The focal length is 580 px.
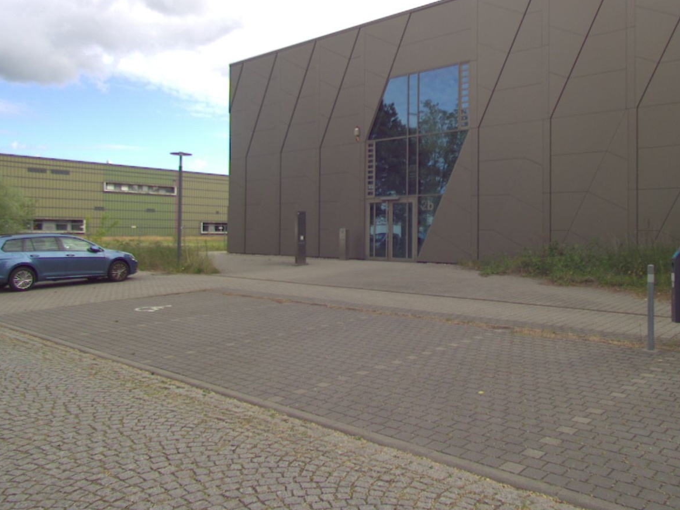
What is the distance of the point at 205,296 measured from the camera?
14727 millimetres

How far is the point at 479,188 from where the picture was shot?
816 inches

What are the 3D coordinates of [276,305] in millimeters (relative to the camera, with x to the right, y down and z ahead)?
(-1353, 1041, 12893)

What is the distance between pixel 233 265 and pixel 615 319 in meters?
18.2

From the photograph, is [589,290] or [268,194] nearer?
[589,290]

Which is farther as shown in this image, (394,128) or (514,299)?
(394,128)

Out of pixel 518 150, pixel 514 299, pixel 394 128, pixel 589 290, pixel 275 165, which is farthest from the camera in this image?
pixel 394 128

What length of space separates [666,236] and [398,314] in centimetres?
1011

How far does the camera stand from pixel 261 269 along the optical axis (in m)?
22.9

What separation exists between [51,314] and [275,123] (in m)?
18.0

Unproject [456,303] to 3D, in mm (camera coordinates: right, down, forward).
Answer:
(2465, 991, 12207)

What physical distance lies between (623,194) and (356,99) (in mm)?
11989

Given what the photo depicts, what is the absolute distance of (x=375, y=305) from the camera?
12.3m

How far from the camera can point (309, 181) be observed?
88.1 ft

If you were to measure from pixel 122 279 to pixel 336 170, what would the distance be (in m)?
10.9

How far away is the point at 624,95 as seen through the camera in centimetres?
1714

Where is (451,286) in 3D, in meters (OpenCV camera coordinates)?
(2.93, 0.80, 15.19)

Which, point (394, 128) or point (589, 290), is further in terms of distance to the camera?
point (394, 128)

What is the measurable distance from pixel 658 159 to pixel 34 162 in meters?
75.8

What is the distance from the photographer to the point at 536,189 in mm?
19140

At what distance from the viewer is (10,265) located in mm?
15626

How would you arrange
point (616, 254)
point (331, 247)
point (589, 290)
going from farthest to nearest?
point (331, 247)
point (616, 254)
point (589, 290)

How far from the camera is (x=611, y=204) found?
17.5 meters
